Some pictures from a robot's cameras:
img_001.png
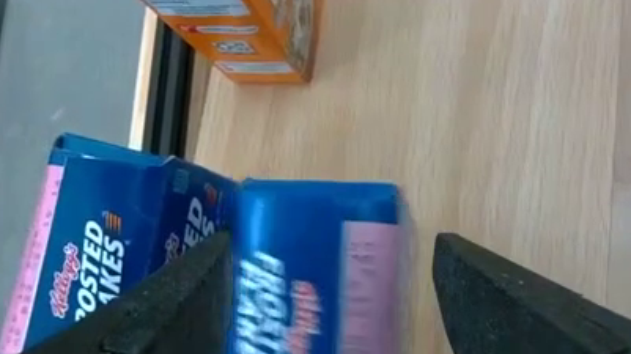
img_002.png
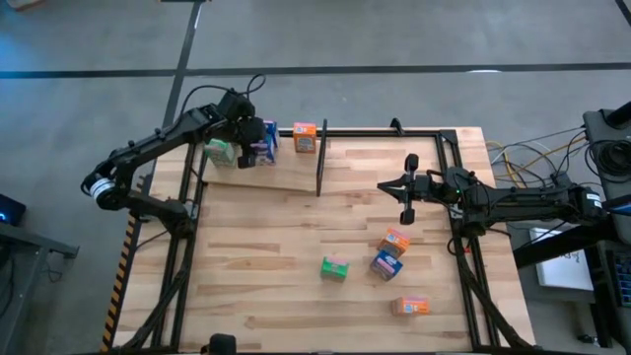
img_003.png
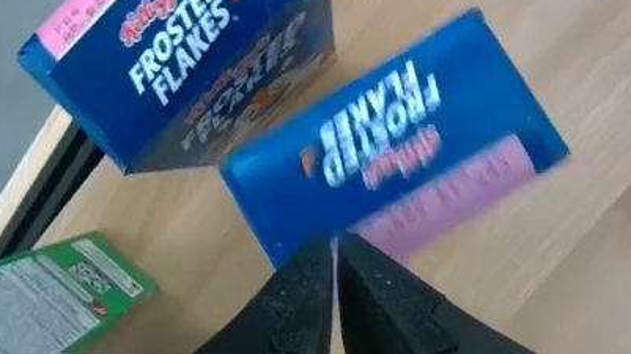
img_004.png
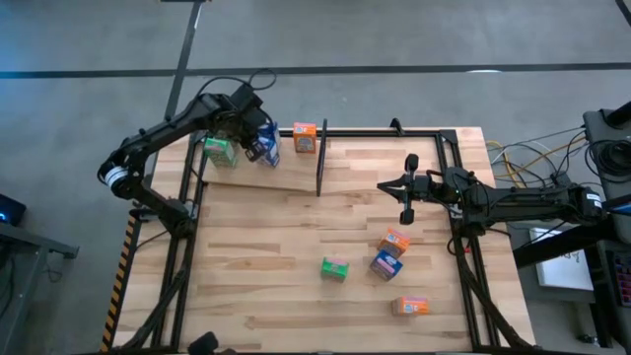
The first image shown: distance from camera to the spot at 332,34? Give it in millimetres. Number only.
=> 262
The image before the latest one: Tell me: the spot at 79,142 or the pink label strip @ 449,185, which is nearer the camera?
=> pink label strip @ 449,185
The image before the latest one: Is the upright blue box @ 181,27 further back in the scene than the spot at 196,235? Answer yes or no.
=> no
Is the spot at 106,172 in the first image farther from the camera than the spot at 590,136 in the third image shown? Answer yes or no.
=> no
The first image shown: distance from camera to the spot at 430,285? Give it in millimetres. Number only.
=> 231
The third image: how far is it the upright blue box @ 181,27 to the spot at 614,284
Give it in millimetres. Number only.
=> 266
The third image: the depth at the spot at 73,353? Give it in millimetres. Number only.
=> 168
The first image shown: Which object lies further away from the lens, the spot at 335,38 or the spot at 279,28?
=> spot at 335,38
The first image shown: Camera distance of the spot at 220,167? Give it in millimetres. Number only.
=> 264
